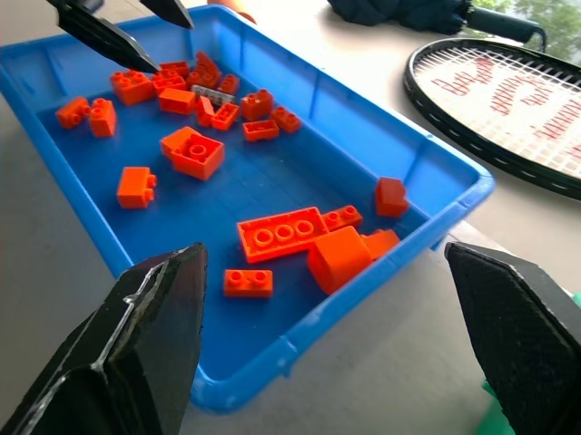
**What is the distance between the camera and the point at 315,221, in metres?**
0.262 m

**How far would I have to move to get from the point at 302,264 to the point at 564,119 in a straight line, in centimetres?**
36.5 cm

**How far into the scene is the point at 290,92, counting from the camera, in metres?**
0.348 m

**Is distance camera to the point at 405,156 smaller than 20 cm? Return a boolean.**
false

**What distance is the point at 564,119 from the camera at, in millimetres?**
395 mm

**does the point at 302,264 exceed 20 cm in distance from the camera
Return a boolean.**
true

